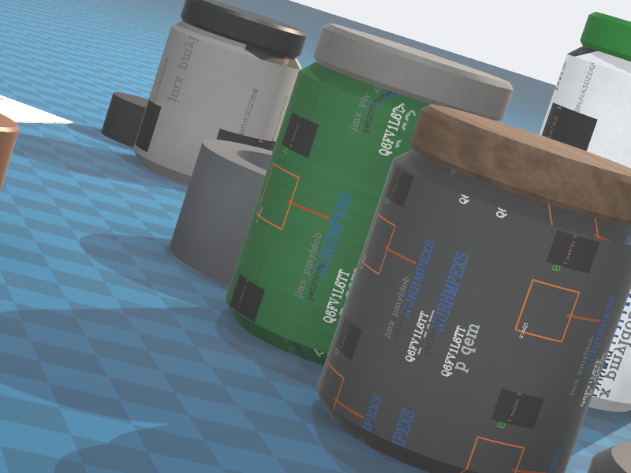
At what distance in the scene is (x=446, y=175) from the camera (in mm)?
534

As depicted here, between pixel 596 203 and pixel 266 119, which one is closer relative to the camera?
pixel 596 203

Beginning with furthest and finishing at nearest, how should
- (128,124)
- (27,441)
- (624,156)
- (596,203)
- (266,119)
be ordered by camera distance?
(128,124) → (266,119) → (624,156) → (596,203) → (27,441)

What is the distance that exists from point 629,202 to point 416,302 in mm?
72

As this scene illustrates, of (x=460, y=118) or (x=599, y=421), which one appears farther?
(x=599, y=421)

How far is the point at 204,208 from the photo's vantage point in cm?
73.6

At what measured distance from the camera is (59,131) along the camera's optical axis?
100.6 cm

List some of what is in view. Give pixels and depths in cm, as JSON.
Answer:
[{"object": "jar", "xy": [218, 85], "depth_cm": 94.7}]

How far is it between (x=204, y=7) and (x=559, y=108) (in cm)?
29.0

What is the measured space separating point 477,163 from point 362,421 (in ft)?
0.285

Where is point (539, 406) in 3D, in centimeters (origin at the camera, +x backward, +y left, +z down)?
(-53.5, -6.8, 5.2)

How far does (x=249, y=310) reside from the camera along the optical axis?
642 millimetres

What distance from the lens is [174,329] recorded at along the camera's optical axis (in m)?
0.616

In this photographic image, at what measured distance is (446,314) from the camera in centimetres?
52.8

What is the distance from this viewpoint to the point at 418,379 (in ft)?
1.746

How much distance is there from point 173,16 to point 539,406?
6.618 feet

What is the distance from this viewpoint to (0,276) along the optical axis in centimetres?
61.0

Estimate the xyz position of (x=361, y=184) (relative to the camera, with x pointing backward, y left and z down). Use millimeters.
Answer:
(-621, -16, -18)
